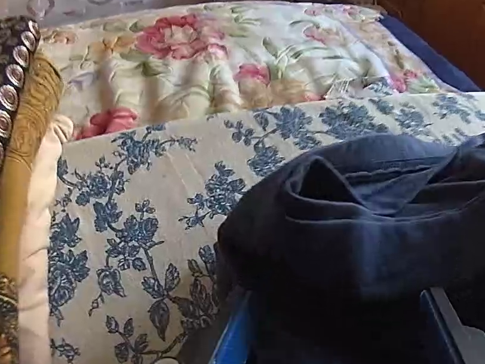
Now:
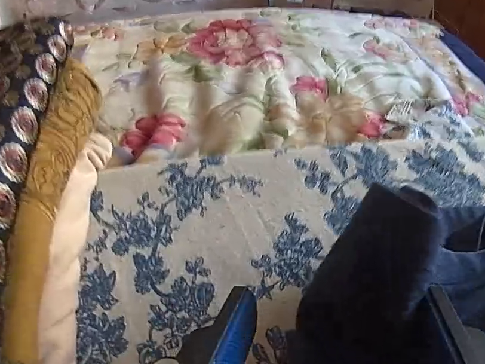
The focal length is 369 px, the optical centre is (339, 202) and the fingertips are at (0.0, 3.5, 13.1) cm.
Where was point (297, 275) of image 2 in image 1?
[224, 207]
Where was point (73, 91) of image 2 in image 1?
[41, 76]
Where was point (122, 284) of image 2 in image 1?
[84, 226]
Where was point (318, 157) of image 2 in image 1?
[243, 118]
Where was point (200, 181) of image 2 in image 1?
[146, 143]
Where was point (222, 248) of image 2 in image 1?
[164, 192]
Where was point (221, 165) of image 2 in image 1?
[163, 130]
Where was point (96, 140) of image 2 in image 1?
[59, 119]
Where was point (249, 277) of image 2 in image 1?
[186, 211]
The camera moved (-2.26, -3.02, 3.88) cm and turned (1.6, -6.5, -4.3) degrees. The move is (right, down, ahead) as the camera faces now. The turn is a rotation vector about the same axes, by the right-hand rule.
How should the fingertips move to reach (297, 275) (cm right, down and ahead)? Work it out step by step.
In image 1: (224, 207)
Lens distortion: small
Without the rotation = (224, 207) rotated by (-1.6, 6.5, 4.3) degrees = (268, 210)
Parallax in y = 210 − 275 = -65 px
Pixels from centre = 210 − 202 = 8 px
Depth = (focal length × move down − pixels from centre × move ahead) ÷ parallax = (369 × (-3.02) − 8 × 3.88) ÷ (-65) = (-1114.38 − 31.04) ÷ (-65) = -1145.42 ÷ (-65) = 17.6 cm
Right of the camera ≈ -2.1 cm
Down from the camera ≈ 3.6 cm
Offset = (right, down, depth) − fingertips = (-2.1, 3.6, 17.6) − (0.0, 3.5, 13.1) = (-2.1, 0.1, 4.5) cm
Between the fingers? no
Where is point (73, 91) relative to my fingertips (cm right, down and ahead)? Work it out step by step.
In image 1: (41, 76)
Lens distortion: too large to triangulate
Estimated depth ≈ 15.4 cm
Right of the camera ≈ -14.3 cm
Down from the camera ≈ -5.9 cm
Offset = (right, down, depth) − fingertips = (-14.3, -5.9, 15.4) − (0.0, 3.5, 13.1) = (-14.3, -9.4, 2.3) cm
Between the fingers? no
